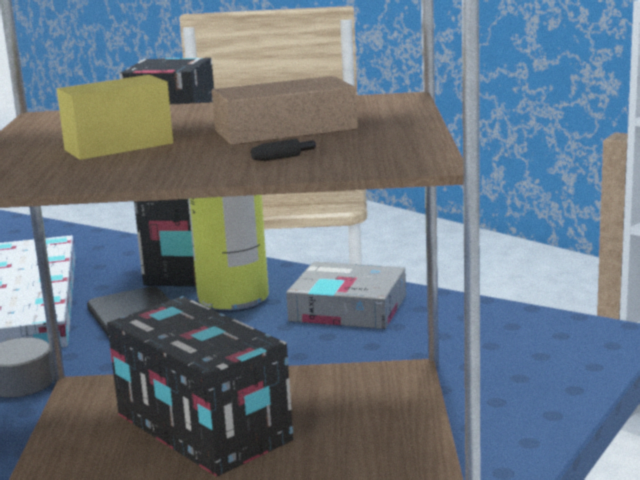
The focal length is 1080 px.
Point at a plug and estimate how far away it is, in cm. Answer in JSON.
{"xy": [281, 149], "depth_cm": 62.2}
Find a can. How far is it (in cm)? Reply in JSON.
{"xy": [229, 252], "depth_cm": 96.0}
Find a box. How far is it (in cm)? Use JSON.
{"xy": [284, 109], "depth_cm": 66.8}
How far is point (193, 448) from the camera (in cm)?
72.1
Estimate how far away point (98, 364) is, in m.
0.893
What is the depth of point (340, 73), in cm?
264.3
